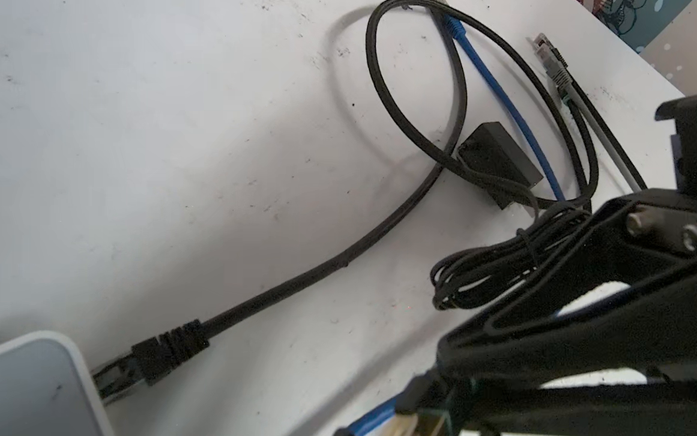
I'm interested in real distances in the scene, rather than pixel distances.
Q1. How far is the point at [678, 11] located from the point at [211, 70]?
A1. approx. 24.1 in

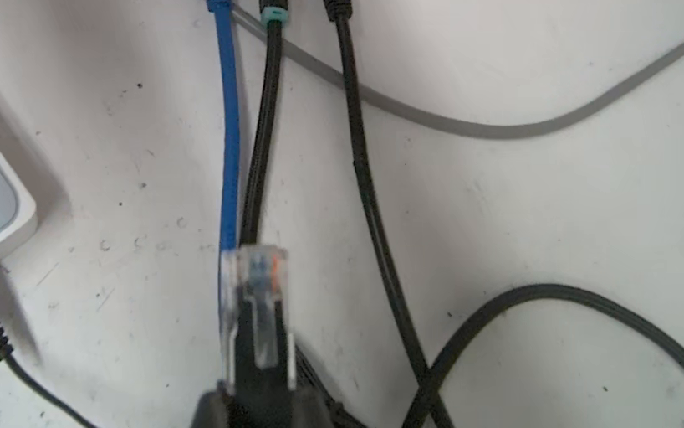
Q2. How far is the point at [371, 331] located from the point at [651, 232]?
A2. approx. 6.7 in

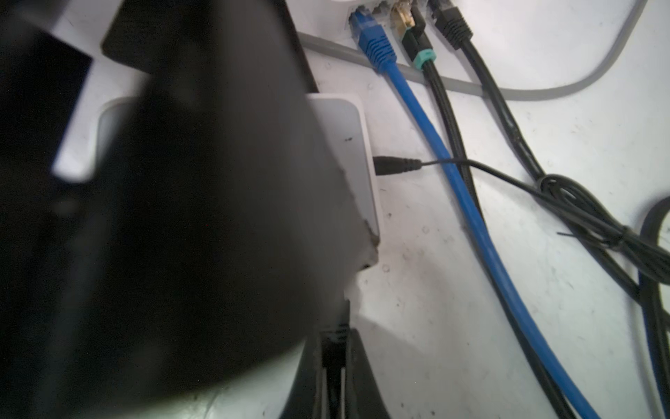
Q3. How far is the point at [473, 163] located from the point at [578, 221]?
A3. approx. 2.4 in

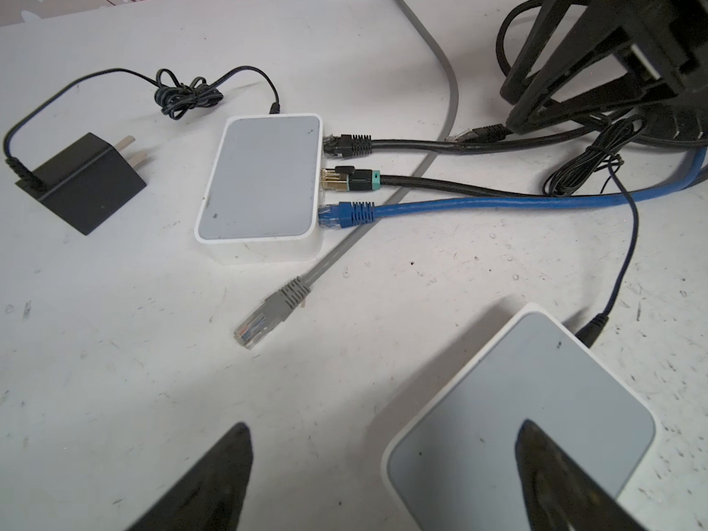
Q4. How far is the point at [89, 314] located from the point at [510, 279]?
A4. approx. 9.6 in

